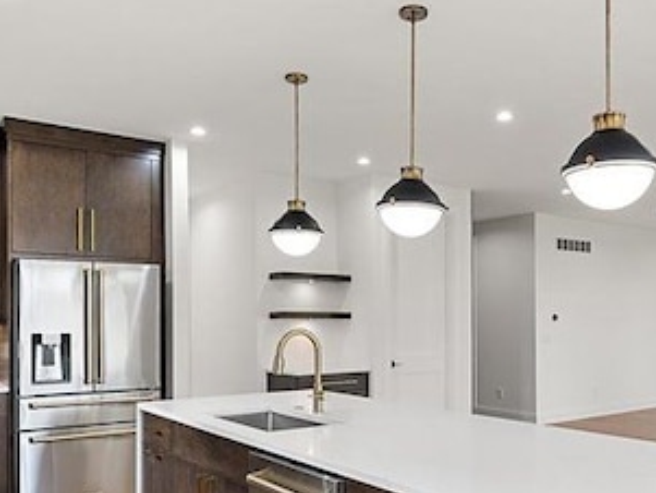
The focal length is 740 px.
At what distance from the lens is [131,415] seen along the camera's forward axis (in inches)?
200

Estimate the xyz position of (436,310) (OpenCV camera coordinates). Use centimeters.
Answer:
(103, 61, 684)

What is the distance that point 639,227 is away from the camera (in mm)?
9807

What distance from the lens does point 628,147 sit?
2.12 meters

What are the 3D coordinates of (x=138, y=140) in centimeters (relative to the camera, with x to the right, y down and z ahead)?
(-131, -72, 544)

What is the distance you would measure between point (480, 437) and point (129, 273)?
10.6ft

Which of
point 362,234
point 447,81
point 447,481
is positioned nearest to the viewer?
point 447,481

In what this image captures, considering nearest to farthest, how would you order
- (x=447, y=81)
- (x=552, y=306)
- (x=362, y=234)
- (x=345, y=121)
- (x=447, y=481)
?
1. (x=447, y=481)
2. (x=447, y=81)
3. (x=345, y=121)
4. (x=362, y=234)
5. (x=552, y=306)

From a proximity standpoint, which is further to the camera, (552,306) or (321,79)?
(552,306)

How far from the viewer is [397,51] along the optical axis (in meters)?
3.57

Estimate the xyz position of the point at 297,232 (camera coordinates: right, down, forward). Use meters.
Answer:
(-0.14, -0.06, 3.68)

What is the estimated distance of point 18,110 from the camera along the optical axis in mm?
4758

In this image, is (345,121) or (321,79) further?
(345,121)

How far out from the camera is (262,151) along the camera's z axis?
570 centimetres

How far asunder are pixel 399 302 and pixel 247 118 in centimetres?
242

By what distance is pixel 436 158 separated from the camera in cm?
582

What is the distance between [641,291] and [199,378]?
643 cm

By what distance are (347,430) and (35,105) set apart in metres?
2.98

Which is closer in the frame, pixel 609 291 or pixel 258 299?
pixel 258 299

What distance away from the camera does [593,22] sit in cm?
316

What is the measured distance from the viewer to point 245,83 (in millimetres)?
4142

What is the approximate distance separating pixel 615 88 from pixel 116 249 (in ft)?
11.1

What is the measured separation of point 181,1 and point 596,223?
7.41 metres
